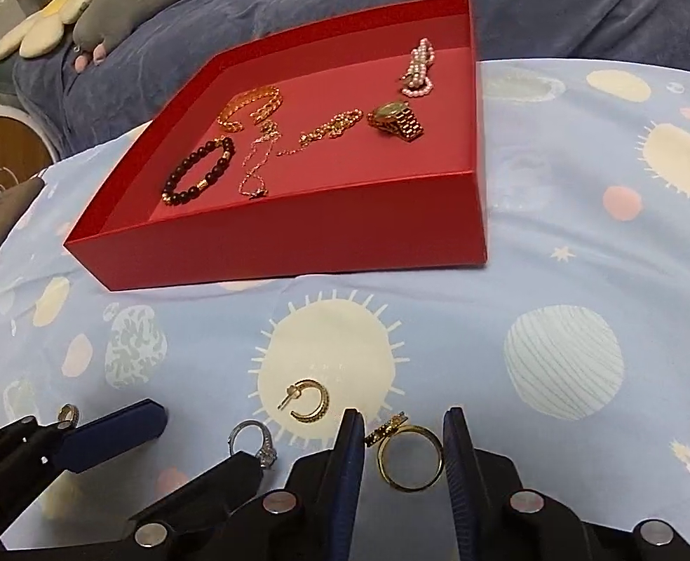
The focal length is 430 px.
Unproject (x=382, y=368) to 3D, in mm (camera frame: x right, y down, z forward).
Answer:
(14, 34, 166)

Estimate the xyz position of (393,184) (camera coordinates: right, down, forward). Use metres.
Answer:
(0.016, -0.034, 0.149)

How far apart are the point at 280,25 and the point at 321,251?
715mm

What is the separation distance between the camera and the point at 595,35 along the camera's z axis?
0.53 m

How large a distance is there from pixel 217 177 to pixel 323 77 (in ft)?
0.44

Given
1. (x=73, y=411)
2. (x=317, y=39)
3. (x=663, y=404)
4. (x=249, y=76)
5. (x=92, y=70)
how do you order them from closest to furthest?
(x=663, y=404)
(x=73, y=411)
(x=317, y=39)
(x=249, y=76)
(x=92, y=70)

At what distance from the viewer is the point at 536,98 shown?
245 mm

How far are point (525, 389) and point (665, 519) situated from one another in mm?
71

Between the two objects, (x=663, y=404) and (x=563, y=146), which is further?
(x=563, y=146)

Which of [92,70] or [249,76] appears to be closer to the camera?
[249,76]

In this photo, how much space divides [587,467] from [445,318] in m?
0.08

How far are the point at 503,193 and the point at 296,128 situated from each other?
0.17 m

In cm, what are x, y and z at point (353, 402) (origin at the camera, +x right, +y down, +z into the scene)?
(0.3, 4.7, 16.2)

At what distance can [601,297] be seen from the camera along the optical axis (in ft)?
0.49

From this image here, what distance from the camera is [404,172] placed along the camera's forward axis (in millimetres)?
233

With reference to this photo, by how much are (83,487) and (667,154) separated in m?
0.36

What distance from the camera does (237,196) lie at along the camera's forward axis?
10.86 inches

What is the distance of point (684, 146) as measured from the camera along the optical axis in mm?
185

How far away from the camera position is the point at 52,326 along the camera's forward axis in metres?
0.27

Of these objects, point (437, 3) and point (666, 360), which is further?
point (437, 3)

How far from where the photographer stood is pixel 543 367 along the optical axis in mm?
144

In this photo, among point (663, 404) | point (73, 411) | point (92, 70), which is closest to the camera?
point (663, 404)

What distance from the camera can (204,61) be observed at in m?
0.80
